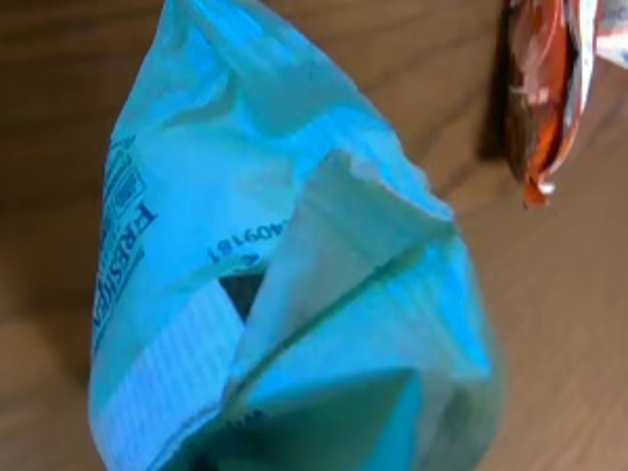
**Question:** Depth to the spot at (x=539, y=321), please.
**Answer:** 33.7 centimetres

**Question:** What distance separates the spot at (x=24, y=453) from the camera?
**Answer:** 15.0 centimetres

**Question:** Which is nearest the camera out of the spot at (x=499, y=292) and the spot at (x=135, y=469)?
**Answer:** the spot at (x=135, y=469)

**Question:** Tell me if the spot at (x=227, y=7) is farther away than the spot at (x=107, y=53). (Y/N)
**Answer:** N

